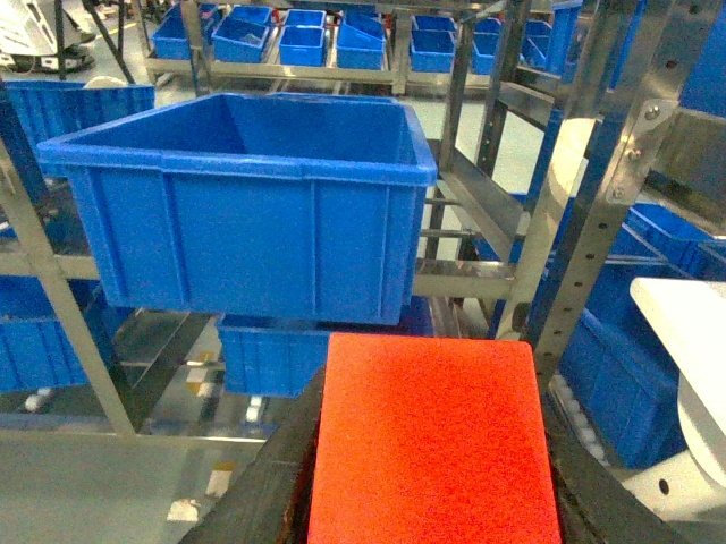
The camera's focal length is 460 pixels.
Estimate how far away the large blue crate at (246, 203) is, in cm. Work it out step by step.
Actual size ≈ 32.6 cm
Opposite edges: (72, 193), (422, 214)
Apparent size = √((422 - 72)² + (214 - 193)²) = 351 px
Depth = focal length · actual size / apparent size = 460 · 32.6 / 351 = 42.7 cm
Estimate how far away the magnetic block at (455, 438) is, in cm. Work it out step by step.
Actual size ≈ 3.5 cm
Opposite edges: (318, 438), (545, 438)
Apparent size = 545 - 318 = 227 px
Depth = focal length · actual size / apparent size = 460 · 3.5 / 227 = 7.1 cm
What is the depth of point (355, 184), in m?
0.395
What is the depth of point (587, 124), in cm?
50.7
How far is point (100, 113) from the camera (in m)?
0.968
